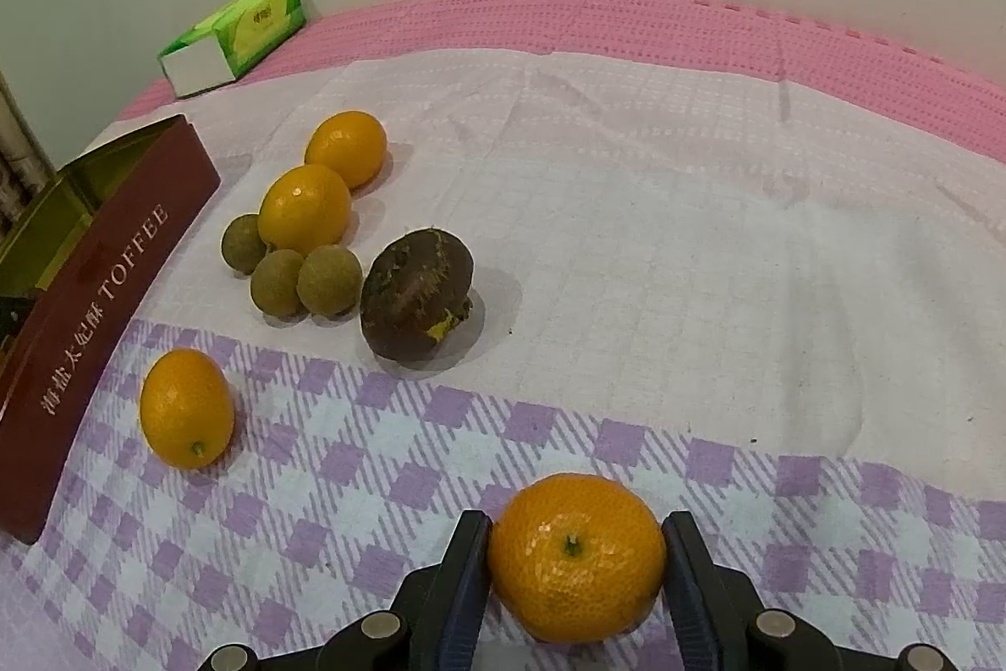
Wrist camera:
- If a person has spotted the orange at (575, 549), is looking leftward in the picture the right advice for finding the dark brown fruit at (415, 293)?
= yes
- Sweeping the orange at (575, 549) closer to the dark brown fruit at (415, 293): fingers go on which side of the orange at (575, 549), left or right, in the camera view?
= right
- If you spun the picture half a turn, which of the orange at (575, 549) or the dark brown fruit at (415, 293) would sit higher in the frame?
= the orange
